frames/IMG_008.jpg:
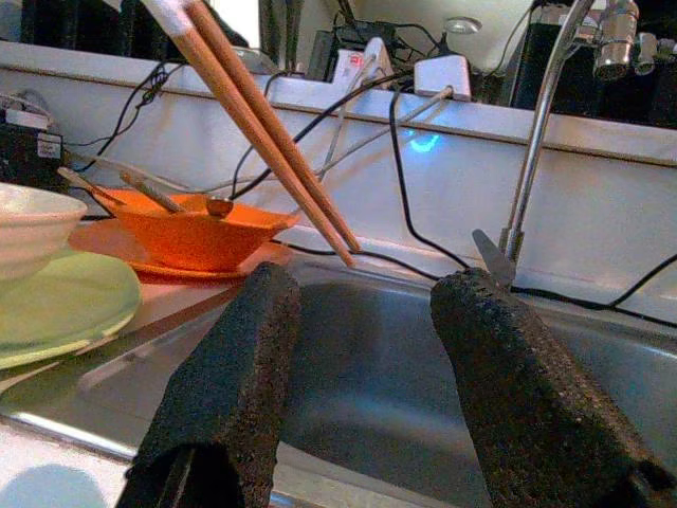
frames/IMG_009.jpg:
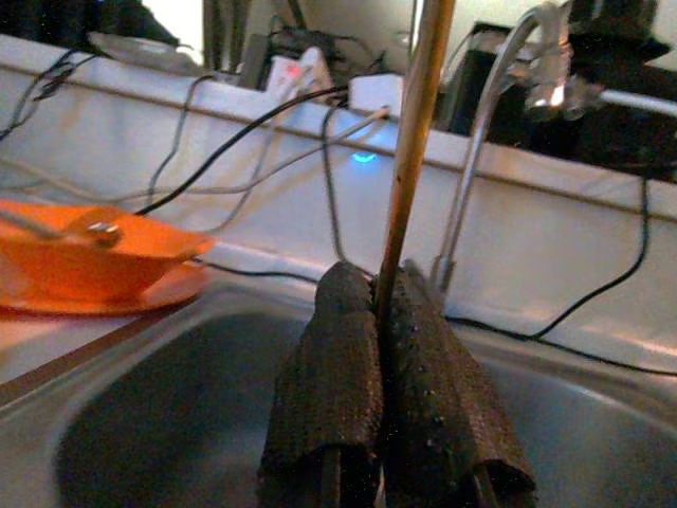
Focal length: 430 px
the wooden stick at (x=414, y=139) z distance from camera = 67 mm
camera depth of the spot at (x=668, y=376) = 525 mm
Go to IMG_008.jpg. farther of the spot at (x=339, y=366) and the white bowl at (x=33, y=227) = the spot at (x=339, y=366)
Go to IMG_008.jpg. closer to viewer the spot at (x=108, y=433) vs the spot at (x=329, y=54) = the spot at (x=108, y=433)
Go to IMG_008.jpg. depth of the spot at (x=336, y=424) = 486 mm
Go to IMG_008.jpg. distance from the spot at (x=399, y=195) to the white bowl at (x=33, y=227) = 447 mm
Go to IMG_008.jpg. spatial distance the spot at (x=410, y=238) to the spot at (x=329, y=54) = 302 mm
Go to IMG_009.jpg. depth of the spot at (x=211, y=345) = 397 mm
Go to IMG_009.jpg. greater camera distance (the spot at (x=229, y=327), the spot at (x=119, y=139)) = the spot at (x=119, y=139)
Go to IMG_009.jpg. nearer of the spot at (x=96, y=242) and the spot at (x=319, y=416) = the spot at (x=319, y=416)
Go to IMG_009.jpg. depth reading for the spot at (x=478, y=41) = 605 mm
